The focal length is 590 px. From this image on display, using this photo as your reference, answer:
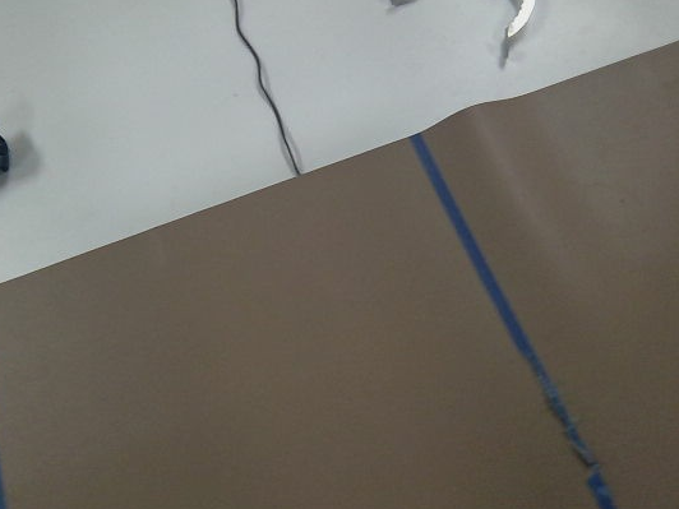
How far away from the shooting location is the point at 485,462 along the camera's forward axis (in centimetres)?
40.2

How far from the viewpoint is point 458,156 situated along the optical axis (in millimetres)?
487

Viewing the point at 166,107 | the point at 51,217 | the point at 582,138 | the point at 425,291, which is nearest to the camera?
the point at 425,291

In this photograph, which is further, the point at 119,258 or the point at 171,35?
the point at 171,35

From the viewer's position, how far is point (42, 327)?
0.467 meters

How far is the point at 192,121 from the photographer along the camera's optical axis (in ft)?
2.146

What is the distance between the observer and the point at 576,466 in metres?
0.396

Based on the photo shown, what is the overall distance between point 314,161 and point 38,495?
1.281 feet

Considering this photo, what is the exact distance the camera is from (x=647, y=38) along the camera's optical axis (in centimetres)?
63.7

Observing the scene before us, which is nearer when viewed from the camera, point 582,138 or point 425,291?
point 425,291

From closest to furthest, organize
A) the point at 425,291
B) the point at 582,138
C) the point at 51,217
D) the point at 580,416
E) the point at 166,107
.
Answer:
the point at 580,416 < the point at 425,291 < the point at 582,138 < the point at 51,217 < the point at 166,107

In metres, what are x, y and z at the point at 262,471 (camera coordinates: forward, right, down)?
(0.413, -0.054, 0.152)

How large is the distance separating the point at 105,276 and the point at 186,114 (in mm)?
252

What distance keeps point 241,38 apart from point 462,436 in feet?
1.672

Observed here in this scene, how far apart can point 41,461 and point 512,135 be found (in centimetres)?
44.3

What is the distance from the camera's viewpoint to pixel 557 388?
415 millimetres

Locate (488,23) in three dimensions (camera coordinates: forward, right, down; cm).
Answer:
(66.3, 16.3, -25.4)

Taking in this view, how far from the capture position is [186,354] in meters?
0.449

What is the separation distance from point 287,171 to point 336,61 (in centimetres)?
14.4

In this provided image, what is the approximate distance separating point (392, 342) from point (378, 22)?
0.407 meters

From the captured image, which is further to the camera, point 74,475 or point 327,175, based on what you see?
point 327,175

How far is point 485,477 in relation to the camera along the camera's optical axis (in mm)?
398

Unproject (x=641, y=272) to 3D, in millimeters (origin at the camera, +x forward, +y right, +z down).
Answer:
(440, 218, 13)
